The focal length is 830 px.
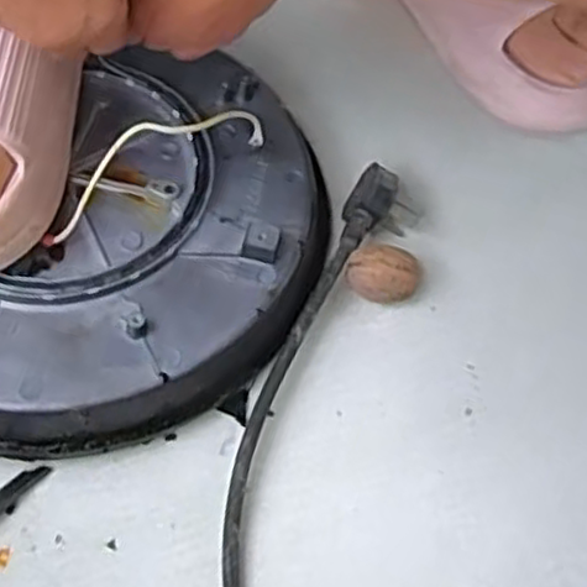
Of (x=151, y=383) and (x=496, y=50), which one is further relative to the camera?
(x=496, y=50)

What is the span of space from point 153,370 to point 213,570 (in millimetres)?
87

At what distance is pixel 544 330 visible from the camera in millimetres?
445

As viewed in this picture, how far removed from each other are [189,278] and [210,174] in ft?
0.20

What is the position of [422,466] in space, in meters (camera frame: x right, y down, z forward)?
(0.056, 0.077, 0.401)

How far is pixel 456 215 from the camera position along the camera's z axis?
18.66 inches

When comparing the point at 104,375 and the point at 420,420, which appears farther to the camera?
the point at 420,420

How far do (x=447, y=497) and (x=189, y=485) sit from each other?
11.4cm

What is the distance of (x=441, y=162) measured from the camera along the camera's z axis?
48.9cm

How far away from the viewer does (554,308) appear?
1.487ft

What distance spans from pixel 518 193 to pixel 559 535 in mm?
187

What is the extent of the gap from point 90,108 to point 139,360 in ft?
0.53

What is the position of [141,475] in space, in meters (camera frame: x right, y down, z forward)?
(-0.070, 0.082, 0.387)

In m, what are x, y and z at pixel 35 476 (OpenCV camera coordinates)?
(-0.119, 0.084, 0.381)

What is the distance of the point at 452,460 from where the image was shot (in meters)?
0.40

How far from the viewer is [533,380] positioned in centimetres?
42.8

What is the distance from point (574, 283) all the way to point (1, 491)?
0.31m

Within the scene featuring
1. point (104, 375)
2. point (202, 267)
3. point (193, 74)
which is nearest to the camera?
point (104, 375)

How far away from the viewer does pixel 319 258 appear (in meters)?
0.44

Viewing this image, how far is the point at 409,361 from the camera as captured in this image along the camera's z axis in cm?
42.7

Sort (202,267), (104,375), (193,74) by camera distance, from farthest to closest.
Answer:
(193,74)
(202,267)
(104,375)

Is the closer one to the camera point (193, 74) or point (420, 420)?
point (420, 420)

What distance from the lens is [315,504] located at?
38.7cm
